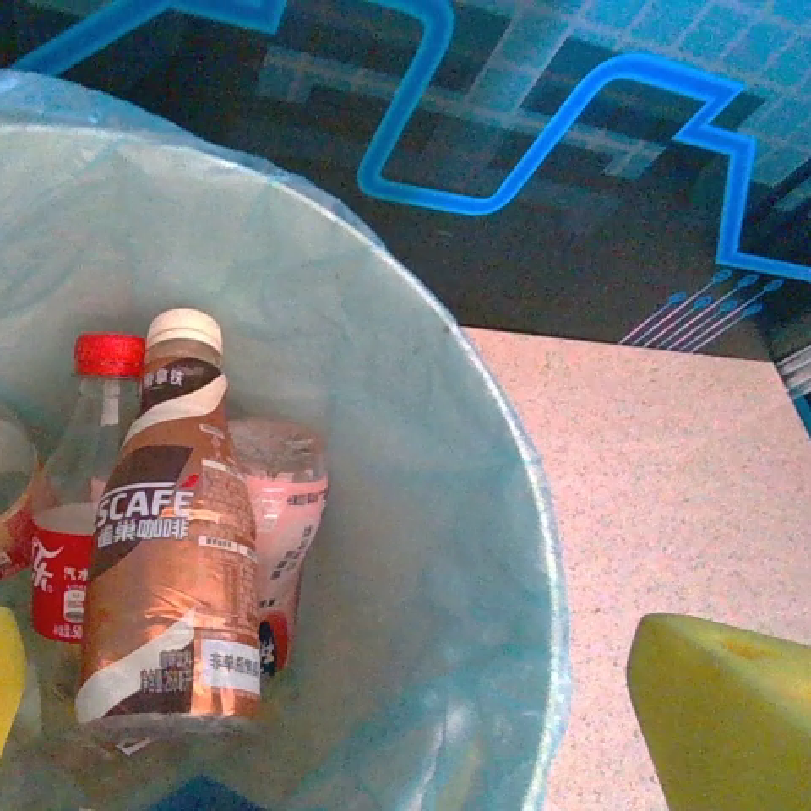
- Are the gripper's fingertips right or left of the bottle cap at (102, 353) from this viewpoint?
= right
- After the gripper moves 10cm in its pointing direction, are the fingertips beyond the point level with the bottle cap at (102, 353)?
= no
